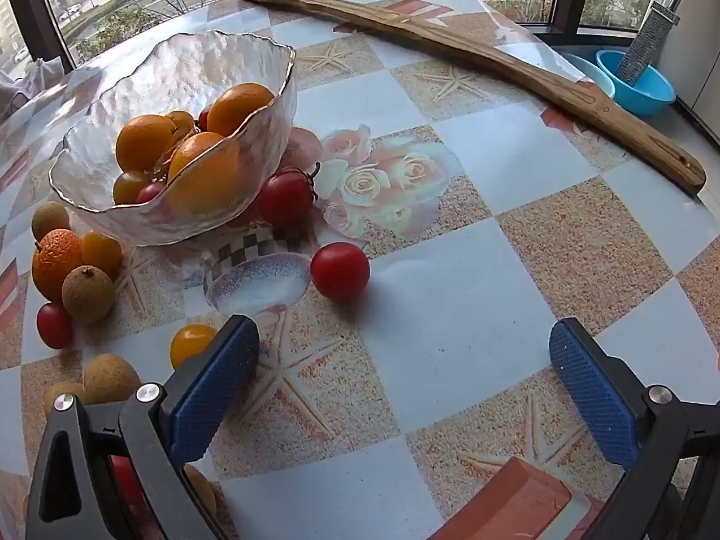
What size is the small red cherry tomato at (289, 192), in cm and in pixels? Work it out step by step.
Physical size: about 2.4 cm
Endpoints: (272, 225), (301, 171)
Size in the image = sqrt((301 - 272)^2 + (225 - 171)^2) = 61 px
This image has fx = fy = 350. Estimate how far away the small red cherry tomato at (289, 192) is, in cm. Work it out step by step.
Distance from the camera = focal length * physical size / size in the image = 350 * 2.4 / 61 = 13.8 cm
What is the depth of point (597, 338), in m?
0.11
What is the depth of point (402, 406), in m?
0.10
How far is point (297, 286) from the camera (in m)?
0.12
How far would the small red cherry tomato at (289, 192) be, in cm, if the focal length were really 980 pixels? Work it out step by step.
Distance from the camera = focal length * physical size / size in the image = 980 * 2.4 / 61 = 38.6 cm
